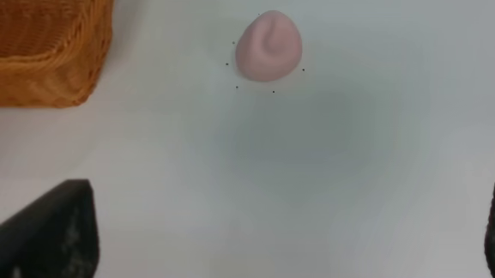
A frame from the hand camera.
How much more must the gripper move forward for its fingers to be level with the peach at [268, 46]?
35.6 cm along the approach axis.
